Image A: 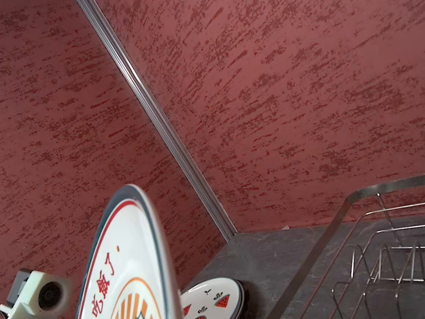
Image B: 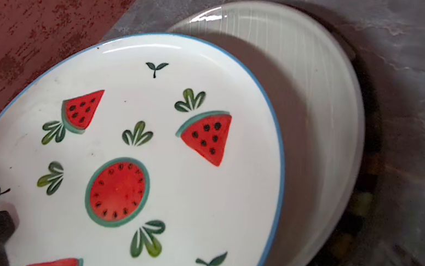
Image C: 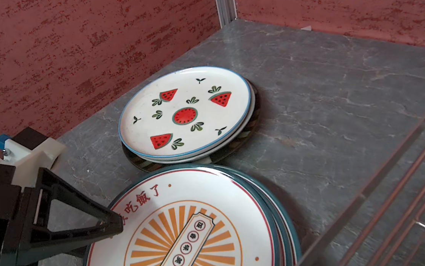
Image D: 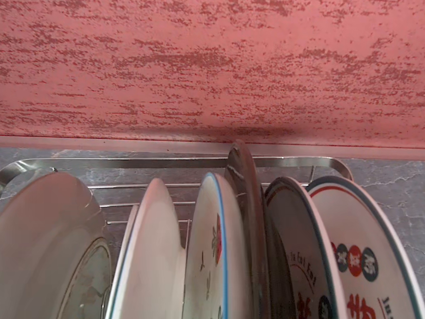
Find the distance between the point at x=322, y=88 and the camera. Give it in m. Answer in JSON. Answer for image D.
{"answer_m": 0.32}
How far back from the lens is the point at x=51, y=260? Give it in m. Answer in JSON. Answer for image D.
{"answer_m": 0.15}
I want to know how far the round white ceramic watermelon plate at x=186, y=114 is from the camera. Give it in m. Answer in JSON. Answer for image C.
{"answer_m": 0.40}
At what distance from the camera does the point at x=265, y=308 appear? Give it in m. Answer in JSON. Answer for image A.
{"answer_m": 0.51}
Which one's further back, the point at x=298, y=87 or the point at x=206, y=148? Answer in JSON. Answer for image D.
{"answer": "point at x=206, y=148"}
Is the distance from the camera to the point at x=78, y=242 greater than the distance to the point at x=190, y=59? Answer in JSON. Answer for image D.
{"answer": false}
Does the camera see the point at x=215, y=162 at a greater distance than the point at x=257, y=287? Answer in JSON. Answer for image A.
{"answer": true}
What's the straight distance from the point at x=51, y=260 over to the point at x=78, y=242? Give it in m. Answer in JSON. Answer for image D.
{"answer_m": 0.03}
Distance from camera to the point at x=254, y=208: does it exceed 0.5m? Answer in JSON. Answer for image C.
{"answer": false}
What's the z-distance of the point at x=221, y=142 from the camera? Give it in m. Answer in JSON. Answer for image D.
{"answer_m": 0.43}
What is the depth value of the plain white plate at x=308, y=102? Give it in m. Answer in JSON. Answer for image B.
{"answer_m": 0.23}
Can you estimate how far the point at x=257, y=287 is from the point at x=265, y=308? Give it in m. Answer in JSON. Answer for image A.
{"answer_m": 0.07}
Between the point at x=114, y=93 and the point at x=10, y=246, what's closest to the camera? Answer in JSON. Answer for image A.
{"answer": "point at x=10, y=246"}
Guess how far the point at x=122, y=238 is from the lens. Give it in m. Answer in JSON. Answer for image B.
{"answer_m": 0.22}
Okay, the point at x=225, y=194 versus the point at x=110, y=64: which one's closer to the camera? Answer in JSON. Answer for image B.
{"answer": "point at x=225, y=194"}
